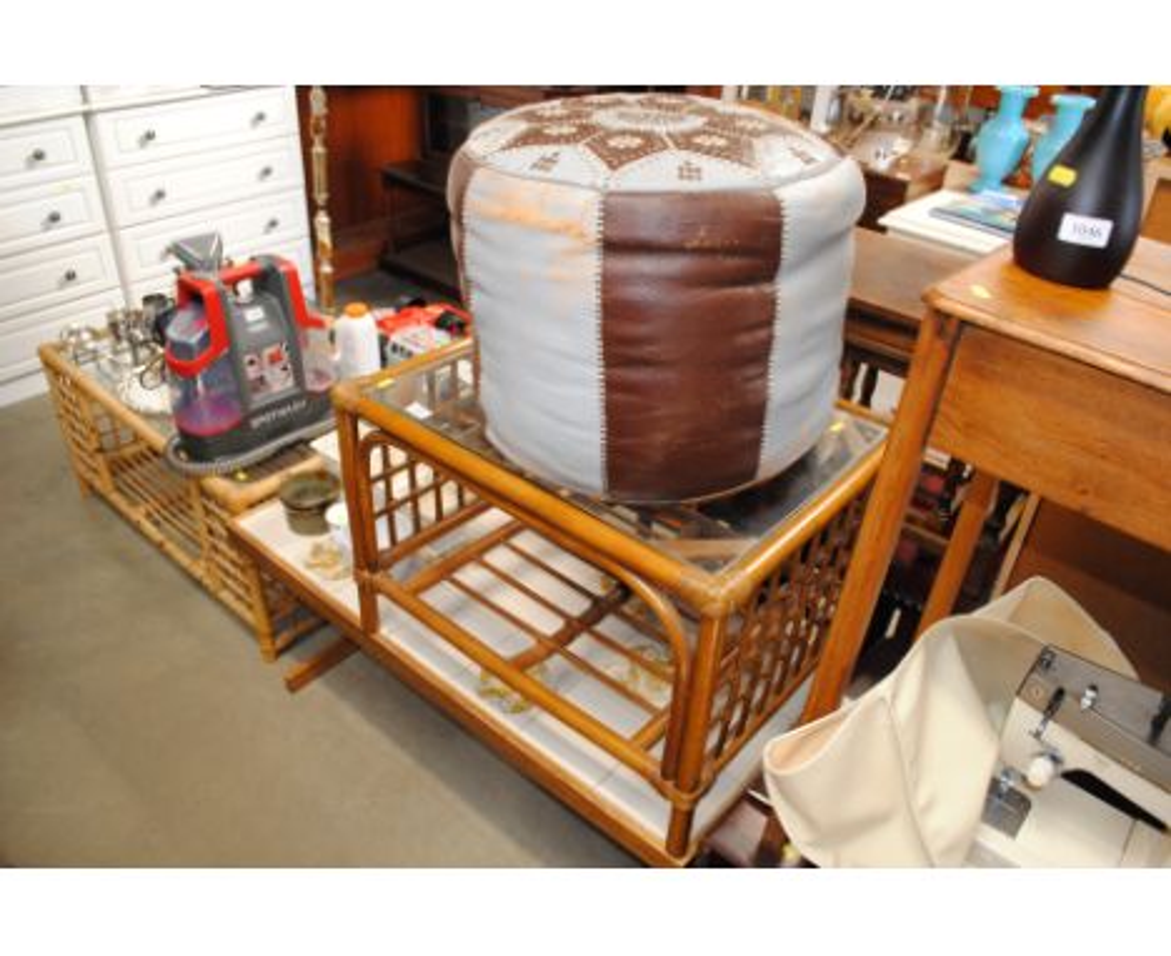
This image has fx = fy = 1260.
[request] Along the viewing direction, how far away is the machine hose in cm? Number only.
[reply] 219
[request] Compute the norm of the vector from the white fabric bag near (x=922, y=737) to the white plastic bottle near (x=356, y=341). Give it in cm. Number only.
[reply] 129
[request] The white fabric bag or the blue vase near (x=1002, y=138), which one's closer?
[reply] white fabric bag
